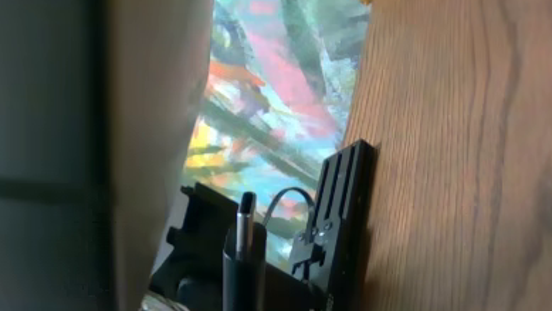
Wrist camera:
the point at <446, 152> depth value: 414 millimetres
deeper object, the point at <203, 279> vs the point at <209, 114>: the point at <209, 114>
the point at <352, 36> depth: 869 millimetres
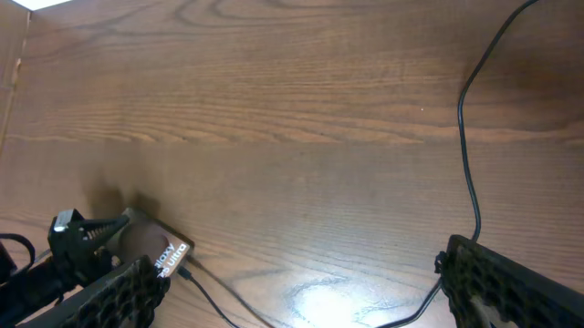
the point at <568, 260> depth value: 302 millimetres
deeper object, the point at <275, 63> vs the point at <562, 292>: the point at <275, 63>
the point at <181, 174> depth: 508 millimetres
